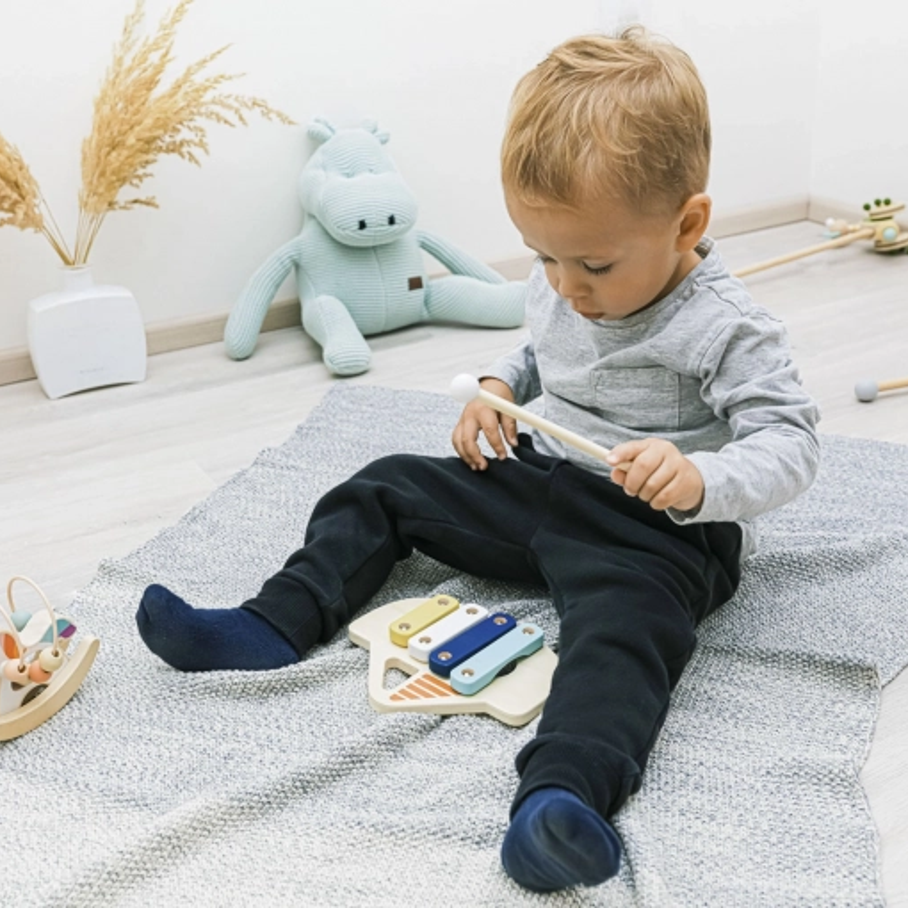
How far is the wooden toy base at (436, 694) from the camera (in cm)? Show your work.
Edges: (348, 636), (558, 659)
True size ≈ 16.9 cm
Size in the image = √((558 − 348)² + (659 − 636)²) = 211 px
Focal length ≈ 1200 px
Distance = focal length × true size ÷ size in the image = 1200 × 16.9 ÷ 211 = 96.1 cm
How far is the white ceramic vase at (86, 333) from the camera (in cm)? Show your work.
Edges: (84, 266), (84, 391)
True size ≈ 17.0 cm
Size in the image = 391 − 266 = 125 px
Distance = focal length × true size ÷ size in the image = 1200 × 17.0 ÷ 125 = 163.2 cm
